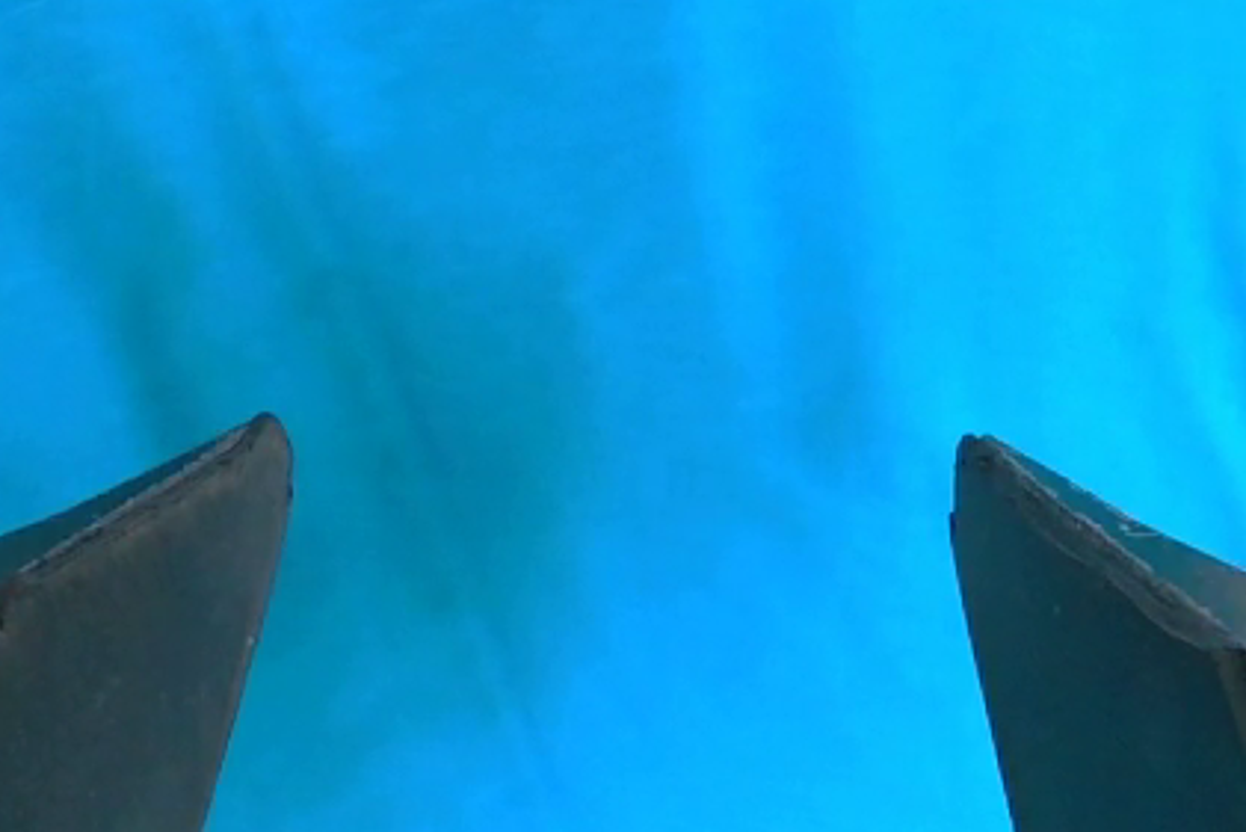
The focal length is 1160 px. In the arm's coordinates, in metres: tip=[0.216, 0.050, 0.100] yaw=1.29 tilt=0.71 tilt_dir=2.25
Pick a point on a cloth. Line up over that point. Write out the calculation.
Cloth: pixel (676, 111)
Spot straight below the gripper: (428, 274)
Offset right in the image ≈ 0.053 m
Offset up in the image ≈ 0.029 m
Image right, in the arm's axes = (cos(yaw), sin(yaw)) = (cos(1.29), sin(1.29)) = (0.277, 0.961)
Image up, in the arm's axes = (-sin(yaw), cos(yaw)) = (-0.961, 0.277)
Move = offset right × image right + offset up × image up = 0.053 × (0.277, 0.961) + 0.029 × (-0.961, 0.277) = (-0.013, 0.059) m
Goal = tip + move = (0.216, 0.050) + (-0.013, 0.059) = (0.203, 0.109) m
Length of the move = √((-0.013)² + 0.059²) = 0.060 m
Lined up before the move (within 0.02 m)? 0.060 ≥ 0.02, so no
